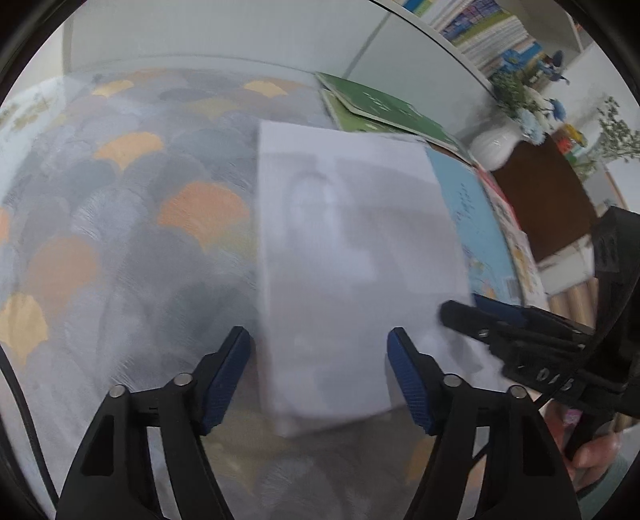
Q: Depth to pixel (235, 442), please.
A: 9.0 centimetres, roughly.
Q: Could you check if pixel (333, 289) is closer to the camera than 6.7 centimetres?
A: No.
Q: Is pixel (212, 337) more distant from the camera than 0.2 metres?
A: No.
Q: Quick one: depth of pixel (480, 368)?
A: Roughly 16.1 centimetres.
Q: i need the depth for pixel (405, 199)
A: Looks like 19.4 centimetres.
